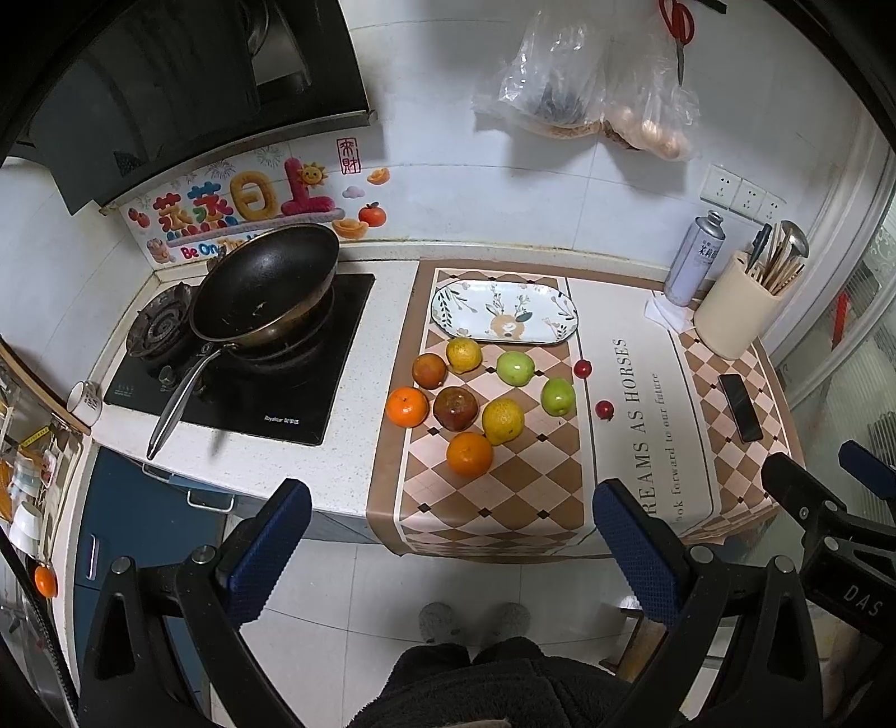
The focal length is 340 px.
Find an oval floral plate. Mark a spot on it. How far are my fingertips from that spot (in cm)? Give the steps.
Where the fingertips would meet: pixel (449, 470), depth ~ 13.1 cm
Oval floral plate: pixel (477, 309), depth ~ 65.6 cm
Ahead = object depth - fingertip depth = 65.6 - 13.1 = 52.5 cm
Right of the fingertips ~ 5.2 cm
Down from the fingertips ~ -17.3 cm
Straight-line distance = sqrt(ahead**2 + right**2 + down**2) = sqrt(52.5**2 + 5.2**2 + (-17.3)**2) = 55.5 cm
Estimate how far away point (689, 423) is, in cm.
51.5
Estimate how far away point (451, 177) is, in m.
0.593
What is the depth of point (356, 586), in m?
1.029
